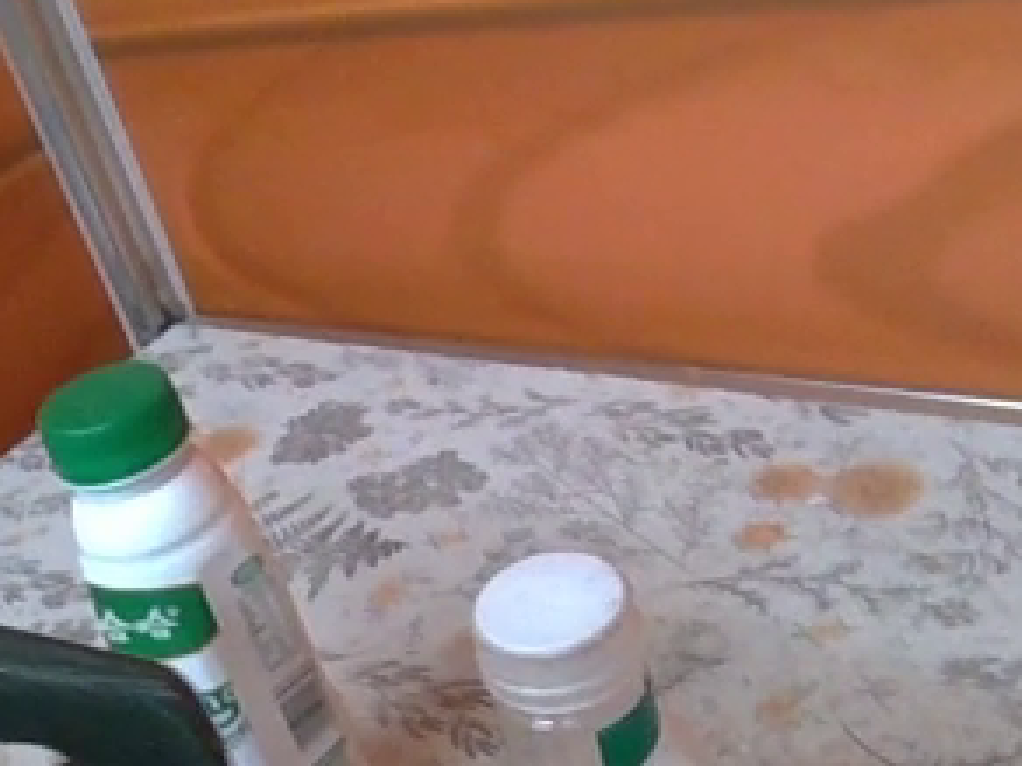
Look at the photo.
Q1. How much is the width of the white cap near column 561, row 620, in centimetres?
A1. about 4.0 centimetres

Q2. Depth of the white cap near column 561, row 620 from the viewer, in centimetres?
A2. about 32.0 centimetres

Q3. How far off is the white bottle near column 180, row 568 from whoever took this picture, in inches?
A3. about 15.5 inches

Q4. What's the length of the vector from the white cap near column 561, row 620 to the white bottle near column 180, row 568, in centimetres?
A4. about 12.8 centimetres

